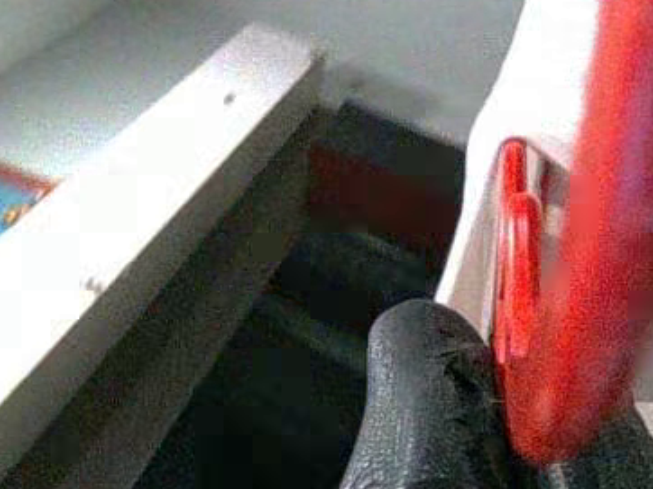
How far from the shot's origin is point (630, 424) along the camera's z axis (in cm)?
6.6

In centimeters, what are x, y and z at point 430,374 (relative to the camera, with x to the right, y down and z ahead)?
(1.0, 1.3, 7.2)

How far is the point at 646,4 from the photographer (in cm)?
5.8

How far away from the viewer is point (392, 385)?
0.237ft

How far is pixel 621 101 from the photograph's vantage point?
61mm

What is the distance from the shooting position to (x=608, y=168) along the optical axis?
0.06m

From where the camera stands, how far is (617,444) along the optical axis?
0.208 feet

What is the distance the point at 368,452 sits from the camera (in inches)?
2.62

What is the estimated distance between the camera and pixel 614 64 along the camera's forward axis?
0.06 meters

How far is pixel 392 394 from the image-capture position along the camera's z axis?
0.233ft
